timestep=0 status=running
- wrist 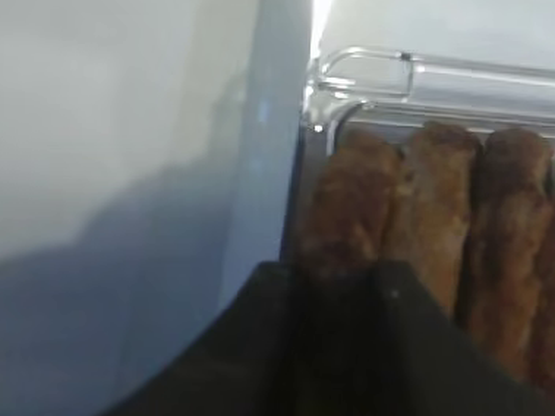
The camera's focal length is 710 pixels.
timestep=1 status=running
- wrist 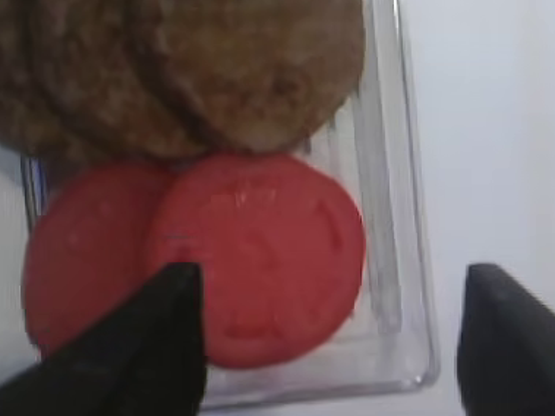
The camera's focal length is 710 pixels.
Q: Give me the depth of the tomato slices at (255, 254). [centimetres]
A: about 26.3 cm
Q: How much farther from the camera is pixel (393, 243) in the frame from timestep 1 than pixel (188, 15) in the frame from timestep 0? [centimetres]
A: 10.4 cm
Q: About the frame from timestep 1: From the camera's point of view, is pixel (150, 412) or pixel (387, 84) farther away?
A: pixel (387, 84)
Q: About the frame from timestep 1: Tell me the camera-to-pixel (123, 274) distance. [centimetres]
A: about 25.6 cm
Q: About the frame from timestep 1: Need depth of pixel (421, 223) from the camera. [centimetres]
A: about 28.8 cm
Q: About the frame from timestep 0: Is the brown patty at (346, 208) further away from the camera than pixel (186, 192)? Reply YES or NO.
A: NO
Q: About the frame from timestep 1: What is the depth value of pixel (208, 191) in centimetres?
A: about 25.6 cm
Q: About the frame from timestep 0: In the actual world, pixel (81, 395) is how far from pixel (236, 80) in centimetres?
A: about 9.2 cm
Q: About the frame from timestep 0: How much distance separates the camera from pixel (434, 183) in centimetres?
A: about 14.4 cm
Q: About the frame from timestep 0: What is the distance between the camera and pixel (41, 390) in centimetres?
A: about 19.2 cm
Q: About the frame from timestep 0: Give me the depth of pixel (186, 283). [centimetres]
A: about 19.7 cm
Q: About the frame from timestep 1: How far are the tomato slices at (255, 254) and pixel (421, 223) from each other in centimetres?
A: about 7.1 cm
